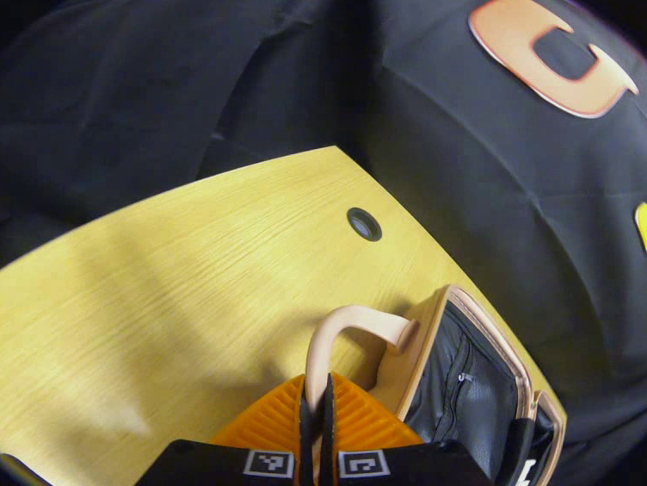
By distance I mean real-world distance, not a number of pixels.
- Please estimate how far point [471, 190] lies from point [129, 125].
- In the real scene, point [471, 190] and point [129, 125] are separated by 61.6 cm, point to point.
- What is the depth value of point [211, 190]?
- The range from the camera to point [211, 190] is 24.4 cm.
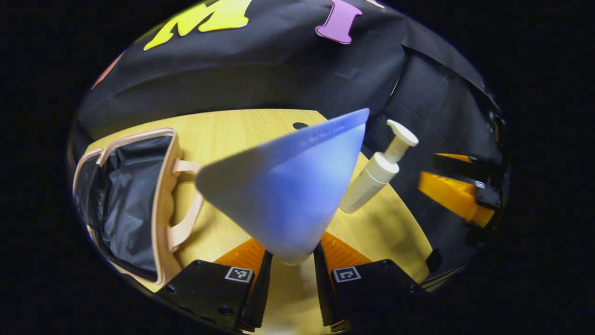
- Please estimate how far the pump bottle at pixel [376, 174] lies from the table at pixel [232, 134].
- In the real scene, the pump bottle at pixel [376, 174] and the table at pixel [232, 134] are separated by 33.1 cm, point to point.
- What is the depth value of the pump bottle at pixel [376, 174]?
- The range from the camera to the pump bottle at pixel [376, 174] is 17.6 cm.
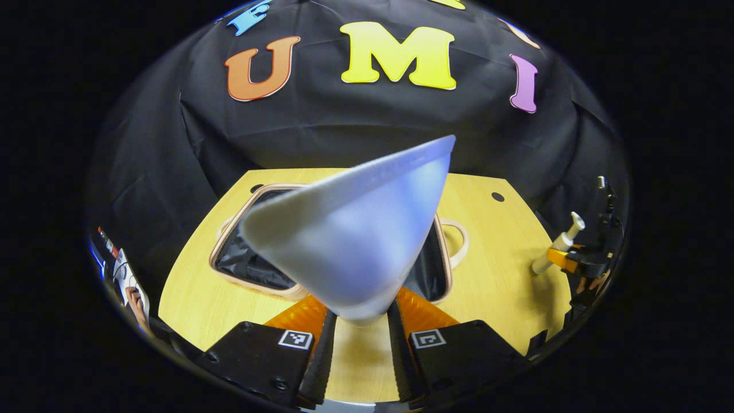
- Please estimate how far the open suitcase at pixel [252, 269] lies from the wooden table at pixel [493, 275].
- In the real scene, the open suitcase at pixel [252, 269] and the wooden table at pixel [493, 275] are separated by 50.0 cm, point to point.
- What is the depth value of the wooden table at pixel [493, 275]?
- The range from the camera to the wooden table at pixel [493, 275] is 31.0 cm.
